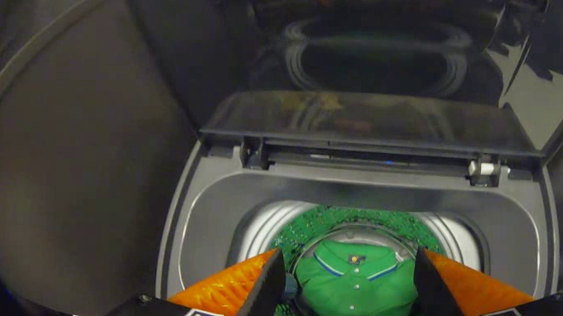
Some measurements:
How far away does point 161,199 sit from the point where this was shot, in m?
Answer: ~0.273 metres
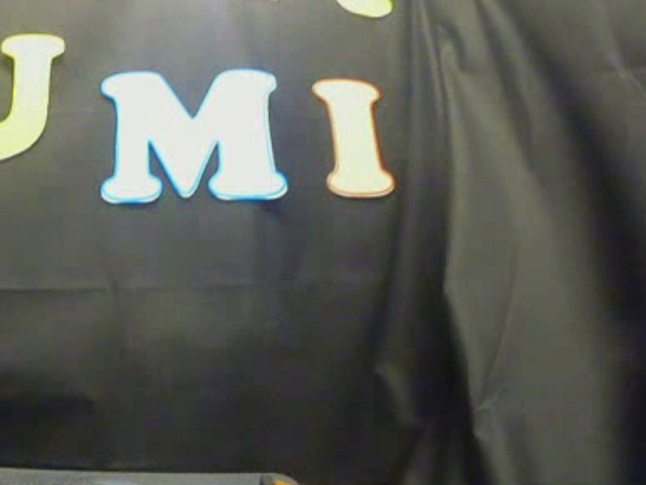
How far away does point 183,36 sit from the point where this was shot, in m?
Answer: ~1.045 metres
